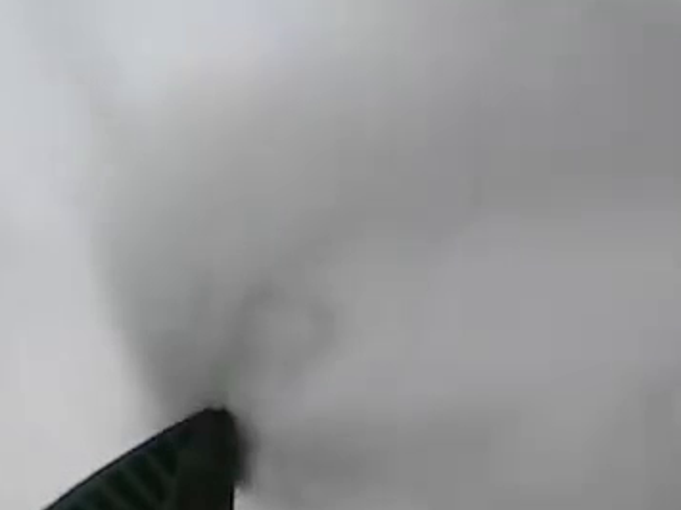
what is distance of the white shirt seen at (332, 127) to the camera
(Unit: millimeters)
Depth: 119 millimeters.
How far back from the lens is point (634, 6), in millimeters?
That's 107 millimeters.
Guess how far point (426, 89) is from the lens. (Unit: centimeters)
Around 11.6 centimeters.
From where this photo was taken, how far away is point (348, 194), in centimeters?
It's about 12.0 centimeters away.
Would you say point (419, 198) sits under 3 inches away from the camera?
No.
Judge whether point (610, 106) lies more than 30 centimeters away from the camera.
No.
